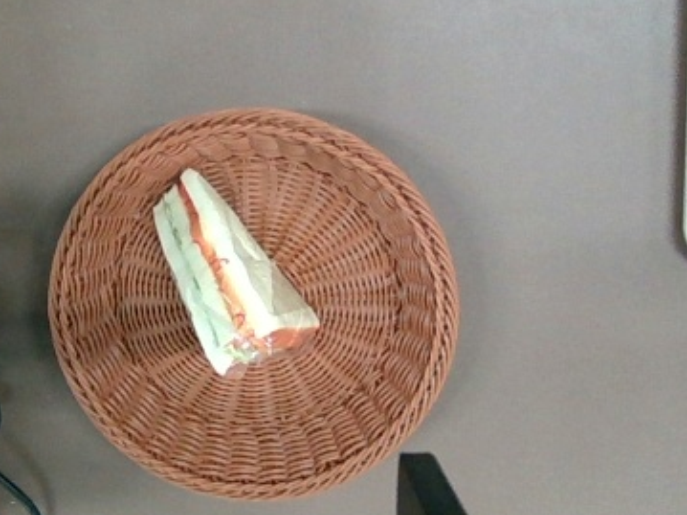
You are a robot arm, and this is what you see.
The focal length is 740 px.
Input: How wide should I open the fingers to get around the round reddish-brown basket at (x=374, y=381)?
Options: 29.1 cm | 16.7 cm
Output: 29.1 cm
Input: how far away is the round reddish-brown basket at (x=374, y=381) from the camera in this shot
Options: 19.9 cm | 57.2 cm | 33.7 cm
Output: 57.2 cm
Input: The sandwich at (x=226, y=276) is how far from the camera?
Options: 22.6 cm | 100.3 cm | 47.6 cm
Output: 47.6 cm
